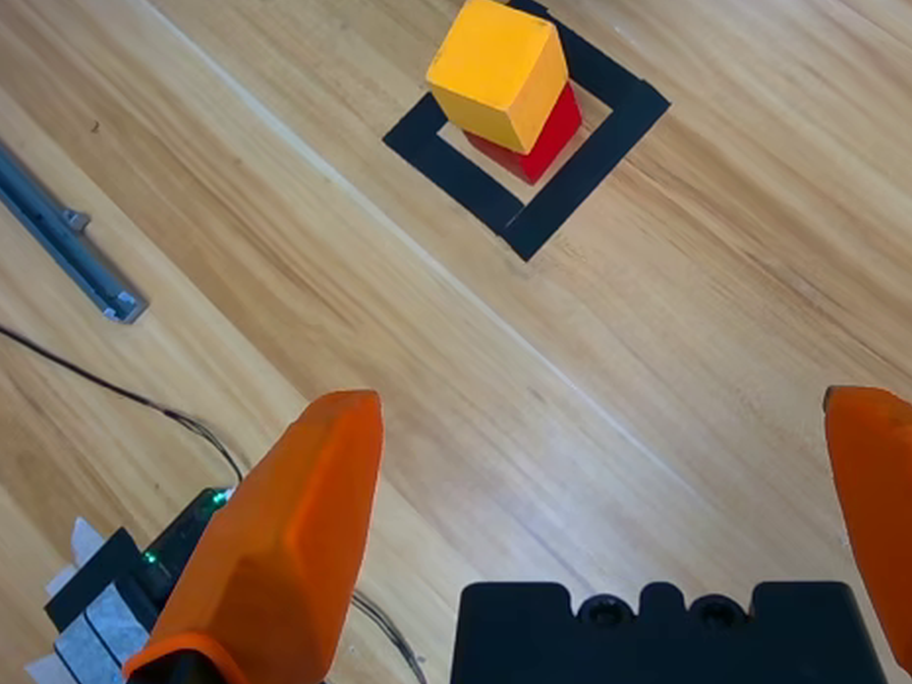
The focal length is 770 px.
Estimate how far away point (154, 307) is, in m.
0.392
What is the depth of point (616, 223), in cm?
36.0
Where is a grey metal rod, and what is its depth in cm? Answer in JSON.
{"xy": [34, 201], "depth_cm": 39.8}
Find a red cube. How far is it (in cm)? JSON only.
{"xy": [545, 144], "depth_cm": 34.9}
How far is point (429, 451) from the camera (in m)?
0.357
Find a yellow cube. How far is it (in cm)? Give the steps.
Position in the image: (498, 65)
Endpoints: (469, 131), (528, 14)
Size in pixels = √((528 - 469)² + (131 - 14)²) = 131 px
Real size ≈ 5.4 cm
Distance = focal length × real size / size in pixels = 770 × 5.4 / 131 = 31.7 cm
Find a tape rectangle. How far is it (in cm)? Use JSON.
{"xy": [584, 166], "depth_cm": 36.7}
